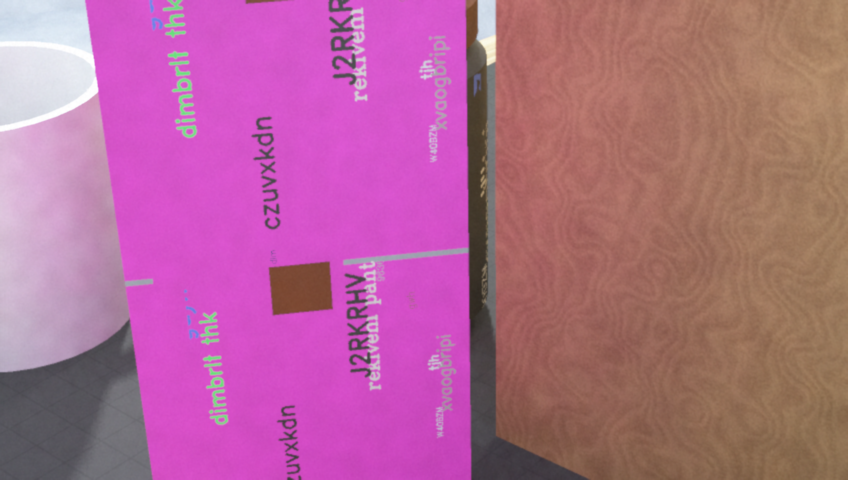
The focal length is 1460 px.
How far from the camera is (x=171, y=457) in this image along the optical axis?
0.292 meters

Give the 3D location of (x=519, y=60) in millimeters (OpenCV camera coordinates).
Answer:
(22, -41, 334)

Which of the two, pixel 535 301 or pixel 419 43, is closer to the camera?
pixel 419 43

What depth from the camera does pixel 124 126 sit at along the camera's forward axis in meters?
0.257

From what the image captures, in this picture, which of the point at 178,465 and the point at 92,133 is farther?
the point at 92,133

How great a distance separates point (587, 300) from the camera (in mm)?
349

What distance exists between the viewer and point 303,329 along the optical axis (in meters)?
0.283

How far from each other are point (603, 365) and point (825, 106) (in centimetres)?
9.5

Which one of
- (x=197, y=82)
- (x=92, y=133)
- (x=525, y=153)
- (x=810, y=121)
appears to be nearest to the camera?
(x=197, y=82)

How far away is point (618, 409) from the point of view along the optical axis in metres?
0.356

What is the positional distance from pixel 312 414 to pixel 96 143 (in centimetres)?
15.4

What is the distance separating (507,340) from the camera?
1.221 feet

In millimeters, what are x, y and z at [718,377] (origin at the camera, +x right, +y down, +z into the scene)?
(67, 31, 331)

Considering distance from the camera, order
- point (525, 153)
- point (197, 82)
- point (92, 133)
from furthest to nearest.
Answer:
point (92, 133), point (525, 153), point (197, 82)

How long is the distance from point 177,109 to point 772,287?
0.441 feet

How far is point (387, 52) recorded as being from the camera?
0.258 m

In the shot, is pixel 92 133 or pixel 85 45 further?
pixel 85 45

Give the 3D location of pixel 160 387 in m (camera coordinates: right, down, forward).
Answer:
(-0.051, 0.029, 0.284)

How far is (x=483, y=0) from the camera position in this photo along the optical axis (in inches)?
71.75

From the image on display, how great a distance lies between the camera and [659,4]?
303mm

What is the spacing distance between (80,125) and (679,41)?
0.181 metres

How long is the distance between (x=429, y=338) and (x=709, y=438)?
88mm

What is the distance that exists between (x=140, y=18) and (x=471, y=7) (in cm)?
15.7
